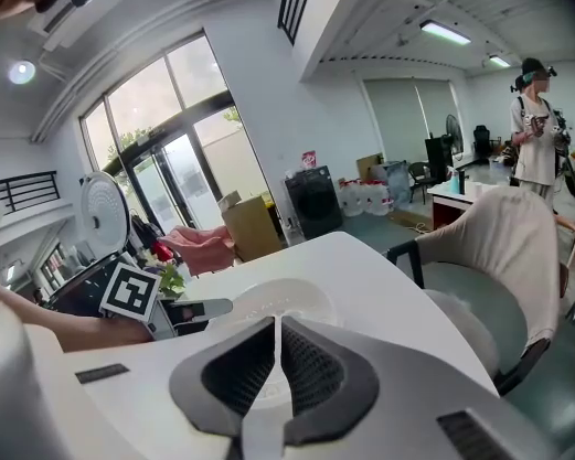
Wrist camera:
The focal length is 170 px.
Query: At what distance from the camera does pixel (193, 234) appear, in feet?
Result: The depth is 6.6 feet.
Query: Check whether pixel (203, 252) lies at a greater depth than pixel (375, 198). Reply YES or NO.
Result: NO
Query: From the camera, how far is pixel (343, 200), in feet?
Result: Pixel (343, 200) sits about 7.9 feet away.
Query: What distance separates pixel (245, 256) from the camera, in feet?
Result: Pixel (245, 256) sits about 6.6 feet away.
Query: Work out how far pixel (331, 103) is from the camera's viewpoint. (Unit: feet)
Result: Depth: 8.3 feet.
Query: At what distance from the camera does pixel (241, 92) appear, in feet?
Result: 7.6 feet.
Query: Measure pixel (245, 256) to pixel (241, 92), straight line. (Unit: feet)
Result: 8.9 feet
